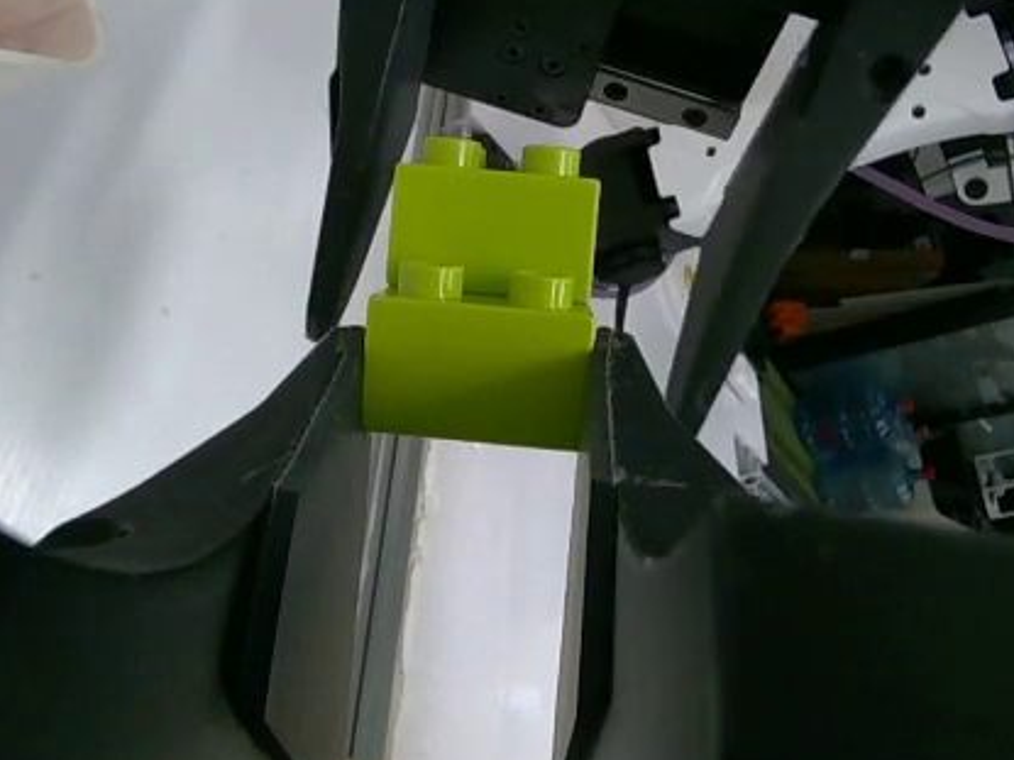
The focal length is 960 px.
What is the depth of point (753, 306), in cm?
17.9
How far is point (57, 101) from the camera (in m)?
0.402
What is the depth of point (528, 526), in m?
0.608
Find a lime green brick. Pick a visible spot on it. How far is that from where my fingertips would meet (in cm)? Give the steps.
Where the fingertips would meet: at (447, 360), depth ≈ 14.9 cm
Lime green brick: at (482, 323), depth ≈ 13.3 cm
Ahead = object depth − fingertip depth = 13.3 − 14.9 = -1.6 cm
Right of the fingertips ≈ 0.6 cm
Down from the fingertips ≈ -0.7 cm
Total distance = √(ahead² + right² + down²) = √((-1.6)² + 0.6² + (-0.7)²) = 1.8 cm
